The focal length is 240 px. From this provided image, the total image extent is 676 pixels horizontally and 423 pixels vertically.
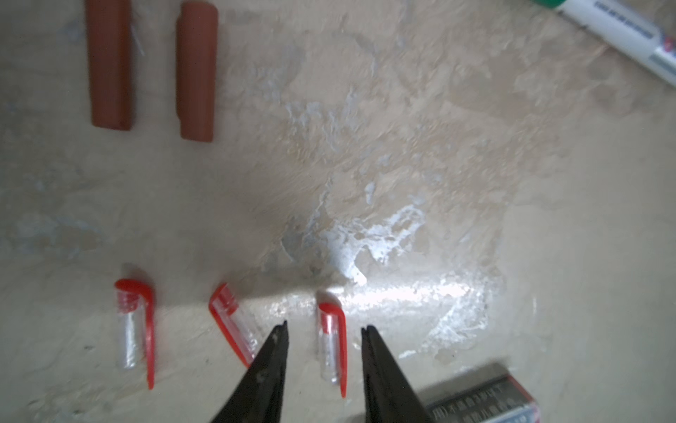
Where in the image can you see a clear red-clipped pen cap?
(331, 344)

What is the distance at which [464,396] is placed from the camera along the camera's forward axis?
13.4cm

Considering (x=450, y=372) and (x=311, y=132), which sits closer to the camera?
(x=311, y=132)

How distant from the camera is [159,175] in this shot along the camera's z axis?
96mm

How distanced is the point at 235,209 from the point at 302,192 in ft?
0.098

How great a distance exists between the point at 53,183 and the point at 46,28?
0.052 metres

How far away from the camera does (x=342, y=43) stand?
94 mm

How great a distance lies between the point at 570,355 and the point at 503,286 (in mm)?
68

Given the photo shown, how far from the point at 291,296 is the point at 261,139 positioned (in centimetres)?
6.8

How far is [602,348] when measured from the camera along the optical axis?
141 mm

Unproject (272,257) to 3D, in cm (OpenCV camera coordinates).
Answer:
(-2.4, 2.3, 10.8)

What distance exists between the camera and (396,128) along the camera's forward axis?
0.336ft

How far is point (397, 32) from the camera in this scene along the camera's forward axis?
95 mm

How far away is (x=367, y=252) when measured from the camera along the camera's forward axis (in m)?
0.112

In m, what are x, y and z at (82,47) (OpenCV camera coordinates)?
(-0.087, -0.053, 0.085)

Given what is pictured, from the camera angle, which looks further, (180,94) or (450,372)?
(450,372)

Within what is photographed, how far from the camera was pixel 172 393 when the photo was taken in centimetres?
11.7
